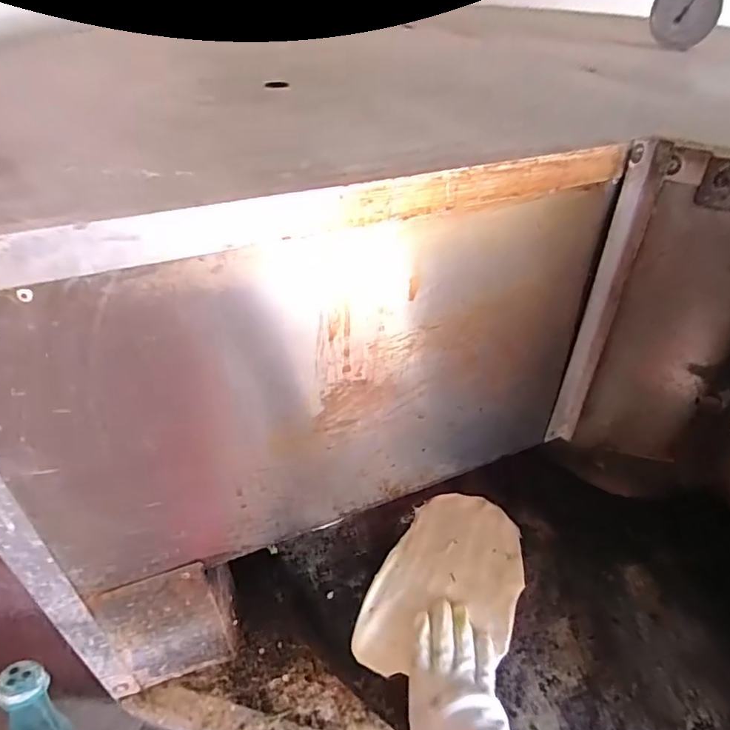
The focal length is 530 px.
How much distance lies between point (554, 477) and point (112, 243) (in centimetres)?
53.1

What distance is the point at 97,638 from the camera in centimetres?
44.2

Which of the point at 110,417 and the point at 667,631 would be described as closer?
the point at 110,417

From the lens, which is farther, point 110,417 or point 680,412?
point 680,412

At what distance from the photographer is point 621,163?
1.394 ft

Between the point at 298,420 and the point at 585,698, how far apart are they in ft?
1.22

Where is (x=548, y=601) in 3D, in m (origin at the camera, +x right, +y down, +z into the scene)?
(0.195, 0.251, 0.523)

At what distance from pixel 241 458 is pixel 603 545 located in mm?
430

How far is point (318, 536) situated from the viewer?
0.59m

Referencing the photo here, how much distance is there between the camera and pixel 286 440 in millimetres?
404

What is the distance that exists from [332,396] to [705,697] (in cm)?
45.5

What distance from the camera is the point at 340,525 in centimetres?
60.2

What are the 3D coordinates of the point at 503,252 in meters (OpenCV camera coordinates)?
(0.112, -0.088, 0.432)

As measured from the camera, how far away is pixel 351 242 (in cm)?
34.5

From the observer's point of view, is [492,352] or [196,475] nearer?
[196,475]

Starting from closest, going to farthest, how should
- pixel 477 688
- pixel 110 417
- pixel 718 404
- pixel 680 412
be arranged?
pixel 110 417, pixel 477 688, pixel 718 404, pixel 680 412

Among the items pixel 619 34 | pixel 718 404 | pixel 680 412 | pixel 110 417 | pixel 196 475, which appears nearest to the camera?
pixel 110 417

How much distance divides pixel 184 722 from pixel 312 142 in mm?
538

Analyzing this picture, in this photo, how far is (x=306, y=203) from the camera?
32.2 centimetres

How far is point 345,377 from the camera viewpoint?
15.59 inches

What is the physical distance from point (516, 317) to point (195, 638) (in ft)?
1.42

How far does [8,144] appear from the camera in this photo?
365 millimetres

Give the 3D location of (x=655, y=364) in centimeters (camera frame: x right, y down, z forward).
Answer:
(30.2, 0.1, 53.7)
